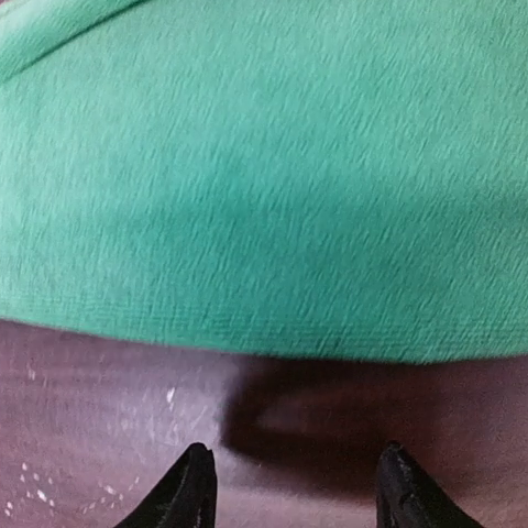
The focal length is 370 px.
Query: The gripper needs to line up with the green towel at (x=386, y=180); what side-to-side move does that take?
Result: Right by 2 centimeters
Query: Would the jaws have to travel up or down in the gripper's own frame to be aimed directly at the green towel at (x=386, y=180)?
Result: Up
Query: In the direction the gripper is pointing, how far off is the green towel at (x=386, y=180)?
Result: 2 centimeters
